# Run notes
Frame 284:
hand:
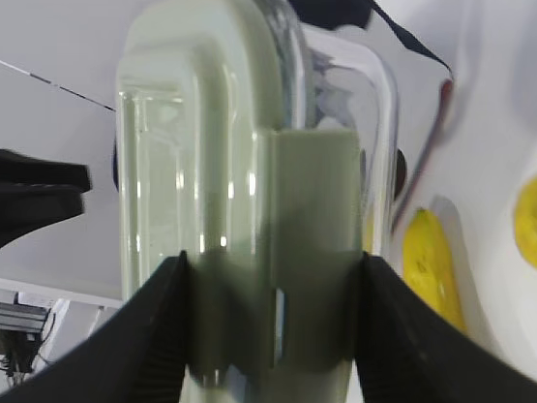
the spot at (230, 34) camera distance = 3.8in.
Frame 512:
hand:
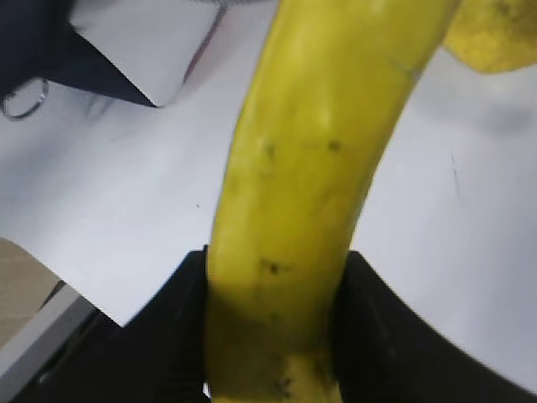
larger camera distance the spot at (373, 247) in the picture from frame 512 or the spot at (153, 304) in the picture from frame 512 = The spot at (373, 247) in the picture from frame 512.
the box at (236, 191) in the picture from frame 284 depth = 3.7in.
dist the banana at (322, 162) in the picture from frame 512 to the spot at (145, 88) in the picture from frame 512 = 8.2in.
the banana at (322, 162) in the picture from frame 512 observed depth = 3.4in.
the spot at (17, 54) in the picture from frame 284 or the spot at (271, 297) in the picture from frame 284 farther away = The spot at (17, 54) in the picture from frame 284.
